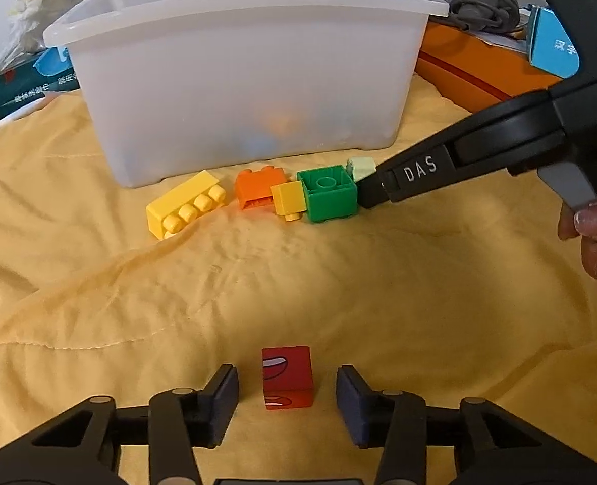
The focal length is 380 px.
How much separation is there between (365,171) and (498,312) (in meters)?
0.116

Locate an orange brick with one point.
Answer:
(260, 185)

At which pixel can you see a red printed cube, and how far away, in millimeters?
(287,377), 142 millimeters

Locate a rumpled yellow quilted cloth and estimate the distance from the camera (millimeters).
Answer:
(35, 296), 171 millimeters

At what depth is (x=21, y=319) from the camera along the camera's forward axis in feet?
0.534

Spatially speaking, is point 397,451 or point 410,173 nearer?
point 397,451

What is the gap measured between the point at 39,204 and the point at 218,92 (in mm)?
166

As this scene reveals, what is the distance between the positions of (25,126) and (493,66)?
495 mm

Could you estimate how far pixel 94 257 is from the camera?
0.700ft

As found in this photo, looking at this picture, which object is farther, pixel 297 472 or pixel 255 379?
pixel 255 379

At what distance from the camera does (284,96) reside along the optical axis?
0.824 feet

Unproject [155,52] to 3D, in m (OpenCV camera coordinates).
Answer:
(-0.084, -0.118, 0.197)

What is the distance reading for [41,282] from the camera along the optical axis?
0.195m

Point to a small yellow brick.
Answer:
[288, 200]

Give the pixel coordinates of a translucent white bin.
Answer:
(242,84)

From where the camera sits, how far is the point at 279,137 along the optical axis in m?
0.277

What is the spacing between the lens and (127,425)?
0.083 meters

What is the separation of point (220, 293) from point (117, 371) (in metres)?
0.065

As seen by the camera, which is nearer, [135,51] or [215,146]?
[135,51]

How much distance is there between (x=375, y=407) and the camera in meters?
0.099

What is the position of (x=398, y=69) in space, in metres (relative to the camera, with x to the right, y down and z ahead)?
(0.074, -0.131, 0.256)

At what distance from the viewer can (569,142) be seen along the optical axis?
0.100 m

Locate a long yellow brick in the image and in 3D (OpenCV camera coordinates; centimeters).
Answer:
[186, 205], at (-6.6, -2.3, 21.7)
